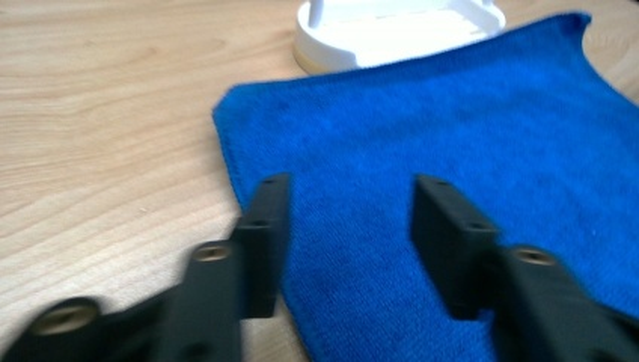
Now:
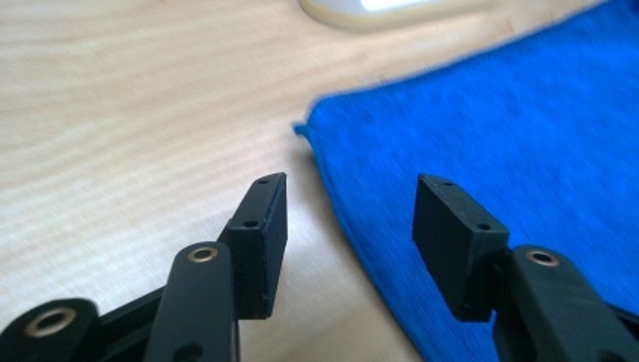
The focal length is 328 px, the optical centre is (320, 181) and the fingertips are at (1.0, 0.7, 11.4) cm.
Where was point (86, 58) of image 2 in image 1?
[67, 115]
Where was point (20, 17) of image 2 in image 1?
[7, 70]
